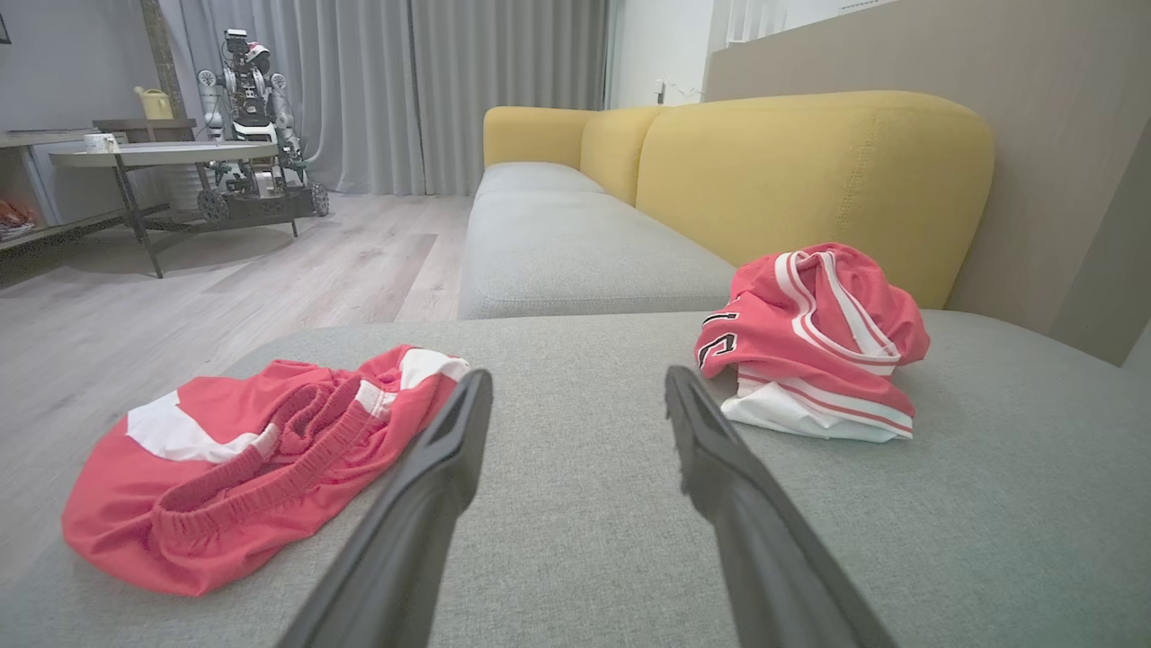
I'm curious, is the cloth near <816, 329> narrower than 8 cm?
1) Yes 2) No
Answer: 2
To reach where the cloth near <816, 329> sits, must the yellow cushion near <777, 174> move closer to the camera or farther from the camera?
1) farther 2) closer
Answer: 2
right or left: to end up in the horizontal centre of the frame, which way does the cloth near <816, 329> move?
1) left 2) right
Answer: 1
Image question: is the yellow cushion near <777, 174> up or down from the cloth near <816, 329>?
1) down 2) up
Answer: 2
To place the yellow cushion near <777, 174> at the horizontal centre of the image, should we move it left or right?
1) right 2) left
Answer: 2
